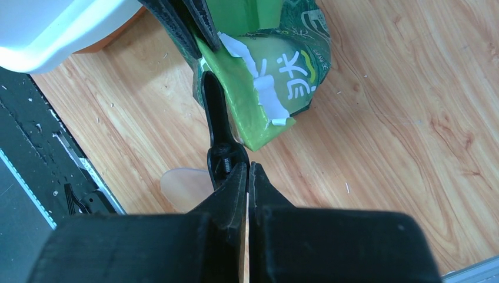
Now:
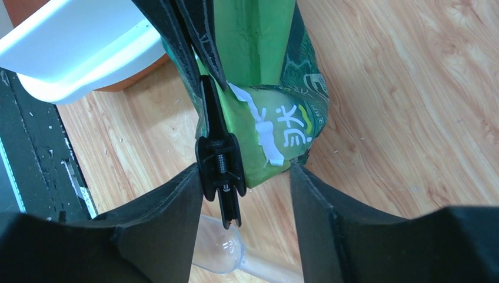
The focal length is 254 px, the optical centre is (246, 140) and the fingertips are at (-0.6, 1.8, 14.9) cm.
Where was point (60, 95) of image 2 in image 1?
[36, 63]
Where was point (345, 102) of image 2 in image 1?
[347, 39]
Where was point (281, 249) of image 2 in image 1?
[291, 193]
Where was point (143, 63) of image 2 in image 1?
[122, 17]
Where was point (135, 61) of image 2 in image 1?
[111, 16]
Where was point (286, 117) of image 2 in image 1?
[289, 67]
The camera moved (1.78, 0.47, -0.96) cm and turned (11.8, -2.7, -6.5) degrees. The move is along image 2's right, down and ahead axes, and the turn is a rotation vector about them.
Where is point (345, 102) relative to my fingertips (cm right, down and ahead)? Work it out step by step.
In image 1: (347, 39)
Lens distortion: small
Without the rotation = (347, 39) rotated by (-11.8, 2.7, 6.5) degrees = (363, 106)
Shift in x = 363 - 345 = 18 px
Pixels from centre = 363 - 246 = 117 px
Depth = (focal length × move right - pixels from centre × move ahead) / shift = (254 × 1.78 - 117 × (-0.96)) / 18 = (452.12 - (-112.32)) / 18 = 564.44 / 18 = 31.4 cm
Right of the camera = (x - centre x) × depth / focal length = (345 - 246) × 31.4 / 254 = 12.2 cm
Down from the camera = (y - centre y) × depth / focal length = (102 - 140) × 31.4 / 254 = -4.7 cm
Offset = (right, down, depth) - fingertips = (12.2, -4.7, 31.4) - (-0.6, 1.8, 14.9) = (12.8, -6.5, 16.5) cm
Between the fingers? no
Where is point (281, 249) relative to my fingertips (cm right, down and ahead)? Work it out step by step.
In image 1: (291, 193)
Lens distortion: small
Without the rotation = (291, 193) rotated by (-11.8, 2.7, 6.5) degrees = (297, 258)
Shift in x = 297 - 281 = 16 px
Pixels from centre = 297 - 246 = 51 px
Depth = (focal length × move right - pixels from centre × move ahead) / shift = (254 × 1.78 - 51 × (-0.96)) / 16 = (452.12 - (-48.96)) / 16 = 501.08 / 16 = 31.3 cm
Right of the camera = (x - centre x) × depth / focal length = (281 - 246) × 31.3 / 254 = 4.3 cm
Down from the camera = (y - centre y) × depth / focal length = (249 - 140) × 31.3 / 254 = 13.4 cm
Offset = (right, down, depth) - fingertips = (4.3, 13.4, 31.3) - (-0.6, 1.8, 14.9) = (4.9, 11.6, 16.4) cm
Between the fingers? no
